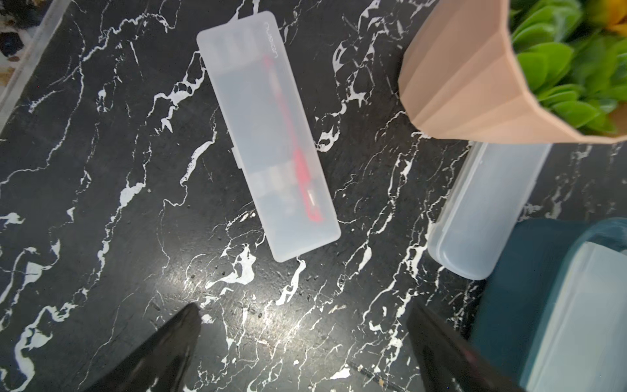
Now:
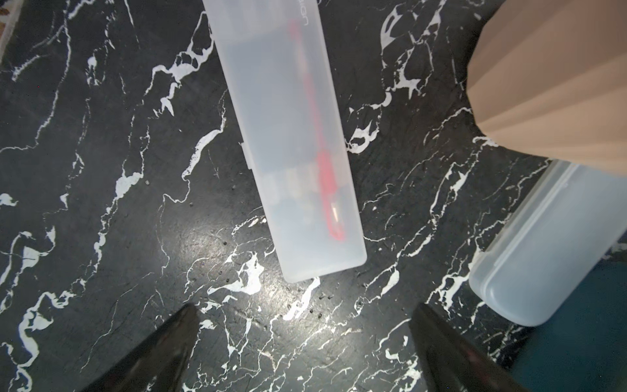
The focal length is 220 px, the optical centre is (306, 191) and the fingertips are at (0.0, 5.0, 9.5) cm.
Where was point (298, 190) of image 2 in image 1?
[280, 184]
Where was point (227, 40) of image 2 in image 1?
[218, 70]
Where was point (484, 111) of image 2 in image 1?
[414, 109]
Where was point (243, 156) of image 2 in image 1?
[233, 160]
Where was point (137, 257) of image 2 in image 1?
[139, 260]
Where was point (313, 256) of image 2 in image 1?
[297, 237]
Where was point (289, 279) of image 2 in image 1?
[278, 259]
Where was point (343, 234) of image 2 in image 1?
[319, 215]
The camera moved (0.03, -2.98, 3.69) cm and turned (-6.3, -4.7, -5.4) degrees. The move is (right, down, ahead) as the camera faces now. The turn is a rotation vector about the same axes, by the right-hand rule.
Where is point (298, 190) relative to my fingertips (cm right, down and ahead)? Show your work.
Match in image 1: (280, 184)
Lens distortion: small
Corrected for the turn = (280, 184) rotated by (6.3, 4.7, 5.4) degrees = (300, 158)
Disparity in y = 158 − 190 = -32 px
Pixels from centre = 158 − 191 = -33 px
Depth = (focal length × move down − pixels from centre × move ahead) / disparity = (220 × (-2.98) − (-33) × 3.69) / (-32) = (-655.6 − (-121.77)) / (-32) = -533.83 / (-32) = 16.7 cm
Right of the camera = (x − centre x) × depth / focal length = (298 − 306) × 16.7 / 220 = -0.6 cm
Down from the camera = (y − centre y) × depth / focal length = (190 − 191) × 16.7 / 220 = -0.1 cm
From the fingertips = (right, down, depth) − fingertips = (-0.6, -0.1, 16.7) − (0.0, 5.0, 9.5) = (-0.6, -5.1, 7.2) cm
If I closed now, would that point be between the fingertips? no
